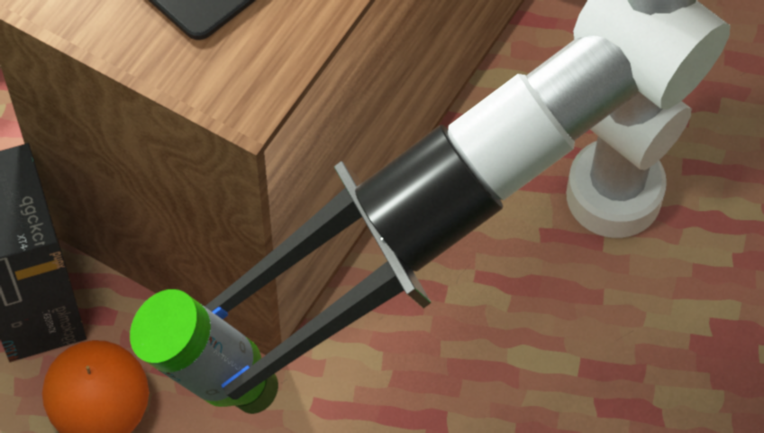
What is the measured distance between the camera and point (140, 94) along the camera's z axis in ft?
3.974

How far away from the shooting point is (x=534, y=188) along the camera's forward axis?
60.59 inches

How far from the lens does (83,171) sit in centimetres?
137.0

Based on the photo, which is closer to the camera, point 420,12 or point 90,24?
point 90,24

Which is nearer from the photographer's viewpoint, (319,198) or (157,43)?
(157,43)

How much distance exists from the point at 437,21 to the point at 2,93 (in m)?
0.372

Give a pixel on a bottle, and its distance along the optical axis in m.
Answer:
[197, 350], 1.052 m

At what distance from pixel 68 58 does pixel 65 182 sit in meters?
0.198

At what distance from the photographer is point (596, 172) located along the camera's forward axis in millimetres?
1480

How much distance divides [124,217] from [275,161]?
0.181 meters

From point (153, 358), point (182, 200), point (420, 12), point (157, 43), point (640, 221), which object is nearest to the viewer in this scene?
point (153, 358)

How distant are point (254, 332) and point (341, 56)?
0.276m

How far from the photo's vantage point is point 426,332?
147.6 centimetres

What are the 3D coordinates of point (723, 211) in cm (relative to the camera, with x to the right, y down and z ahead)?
(27.8, -0.4, 153.0)

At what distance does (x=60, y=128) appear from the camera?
132.9 cm

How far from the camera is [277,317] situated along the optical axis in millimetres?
1408

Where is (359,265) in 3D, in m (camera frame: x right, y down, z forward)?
(-0.018, 0.039, 1.504)

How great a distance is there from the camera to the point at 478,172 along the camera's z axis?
104.4 cm
